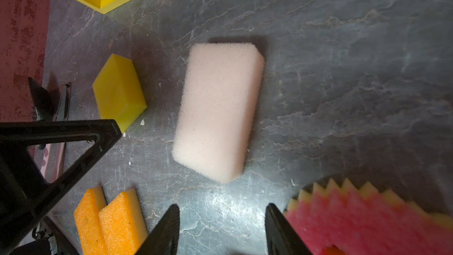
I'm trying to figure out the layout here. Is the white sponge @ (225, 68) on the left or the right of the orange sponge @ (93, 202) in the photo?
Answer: Right.
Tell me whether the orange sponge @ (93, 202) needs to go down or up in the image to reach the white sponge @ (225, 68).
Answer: Up.
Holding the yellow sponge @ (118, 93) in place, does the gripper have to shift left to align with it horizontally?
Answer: Yes.
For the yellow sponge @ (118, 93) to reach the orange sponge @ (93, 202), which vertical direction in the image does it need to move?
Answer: Down.
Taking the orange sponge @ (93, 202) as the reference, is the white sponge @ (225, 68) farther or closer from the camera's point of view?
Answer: Closer.
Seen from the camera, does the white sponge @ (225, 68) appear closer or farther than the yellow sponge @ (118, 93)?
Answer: Closer.
